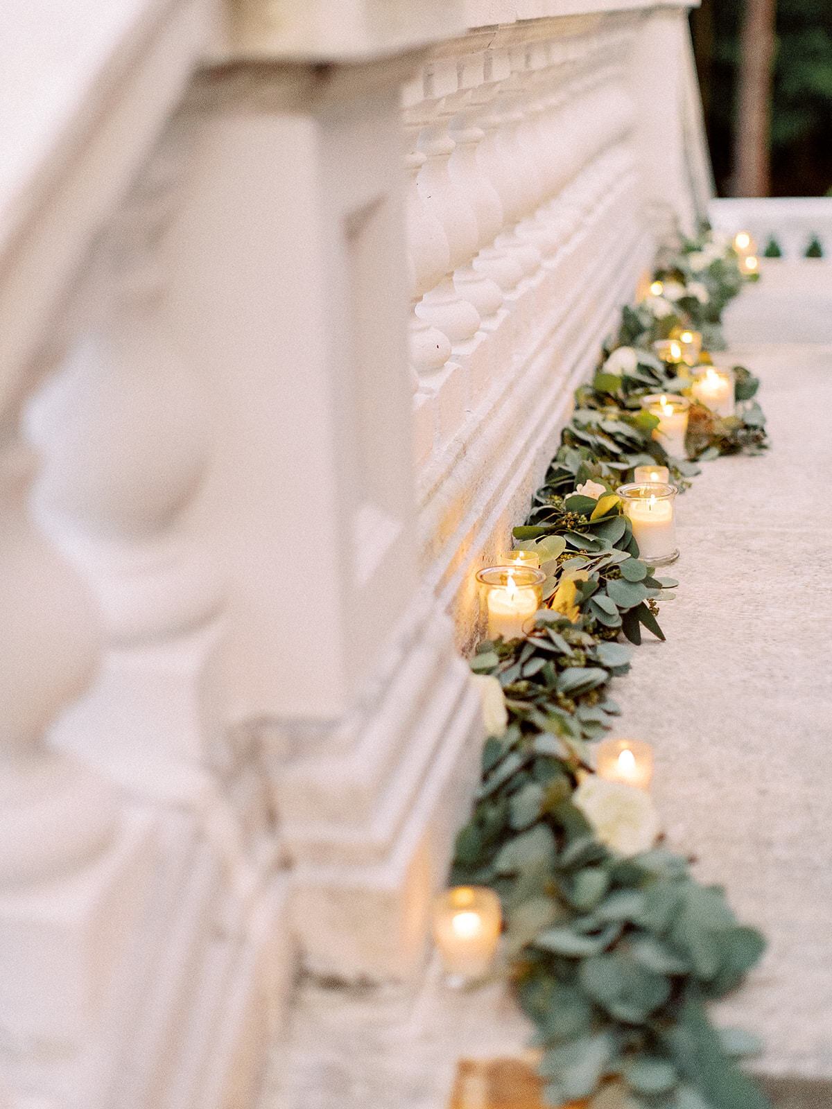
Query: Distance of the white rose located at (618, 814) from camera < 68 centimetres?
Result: no
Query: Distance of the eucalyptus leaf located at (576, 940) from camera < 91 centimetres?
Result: no
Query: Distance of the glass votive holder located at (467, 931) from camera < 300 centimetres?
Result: yes
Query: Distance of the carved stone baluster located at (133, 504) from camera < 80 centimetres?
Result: no
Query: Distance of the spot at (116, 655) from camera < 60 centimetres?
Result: no
